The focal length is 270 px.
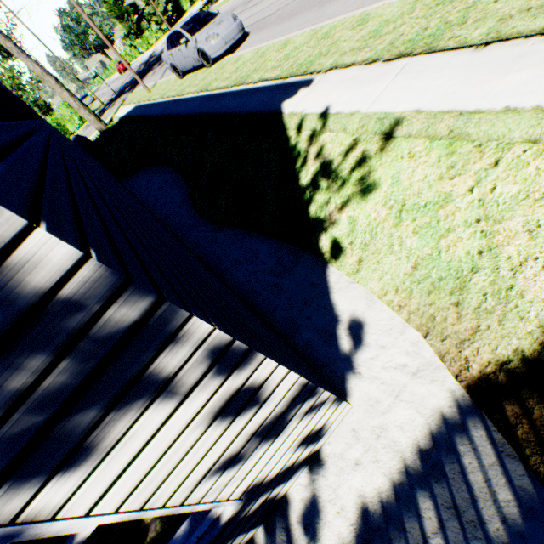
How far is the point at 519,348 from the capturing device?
7.56ft

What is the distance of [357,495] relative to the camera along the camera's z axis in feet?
8.52

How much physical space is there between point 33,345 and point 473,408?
3.25 meters

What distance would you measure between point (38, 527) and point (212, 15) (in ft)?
49.8

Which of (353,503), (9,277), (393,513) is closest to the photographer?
(9,277)

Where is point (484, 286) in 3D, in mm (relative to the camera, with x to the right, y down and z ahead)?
(2010, 133, 2578)

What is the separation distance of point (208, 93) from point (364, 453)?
10673 mm

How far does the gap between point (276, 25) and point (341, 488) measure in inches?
513

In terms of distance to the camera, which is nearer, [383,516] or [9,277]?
[9,277]

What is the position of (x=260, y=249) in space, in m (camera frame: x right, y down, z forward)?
(-0.22, -0.43, 5.25)

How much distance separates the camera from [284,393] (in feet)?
6.73

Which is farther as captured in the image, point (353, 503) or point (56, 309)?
point (353, 503)

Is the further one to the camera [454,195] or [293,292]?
[293,292]

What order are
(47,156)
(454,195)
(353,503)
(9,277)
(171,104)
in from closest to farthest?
(9,277) < (47,156) < (353,503) < (454,195) < (171,104)

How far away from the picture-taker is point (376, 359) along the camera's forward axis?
3.15 metres

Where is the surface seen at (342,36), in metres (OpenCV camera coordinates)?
(1.49, -4.99, 5.77)

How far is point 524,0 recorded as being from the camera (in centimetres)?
339

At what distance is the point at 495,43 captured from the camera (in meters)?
3.25

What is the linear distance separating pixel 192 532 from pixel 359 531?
149 cm

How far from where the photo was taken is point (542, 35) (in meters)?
2.95

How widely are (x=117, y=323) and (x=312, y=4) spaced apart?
38.5 ft

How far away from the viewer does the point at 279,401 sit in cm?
205

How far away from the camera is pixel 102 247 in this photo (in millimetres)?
1137
